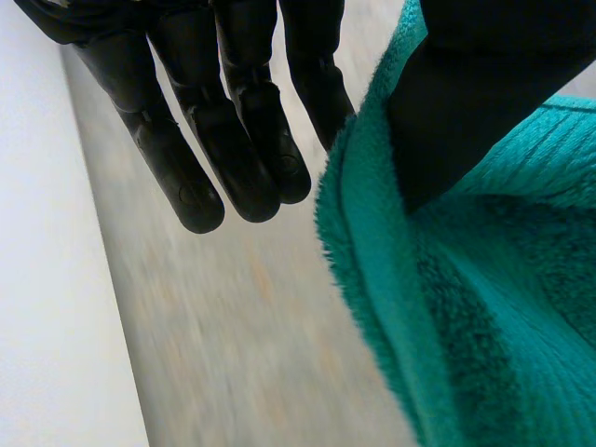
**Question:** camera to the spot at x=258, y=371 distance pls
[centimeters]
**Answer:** Seen from the camera, the spot at x=258, y=371 lies at a depth of 44.2 cm.

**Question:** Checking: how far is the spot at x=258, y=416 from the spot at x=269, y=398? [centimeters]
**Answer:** Taking depth into account, the spot at x=258, y=416 and the spot at x=269, y=398 are 2.7 cm apart.

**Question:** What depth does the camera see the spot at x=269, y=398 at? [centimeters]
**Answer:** From the lens, the spot at x=269, y=398 is about 43.6 cm away.

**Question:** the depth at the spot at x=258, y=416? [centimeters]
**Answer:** The spot at x=258, y=416 appears at a camera distance of 43.6 cm.

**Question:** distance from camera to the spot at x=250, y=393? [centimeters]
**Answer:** The depth of the spot at x=250, y=393 is 44.1 cm.

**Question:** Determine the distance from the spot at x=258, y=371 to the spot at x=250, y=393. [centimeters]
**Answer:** From the spot at x=258, y=371 to the spot at x=250, y=393 it is 2.9 cm.

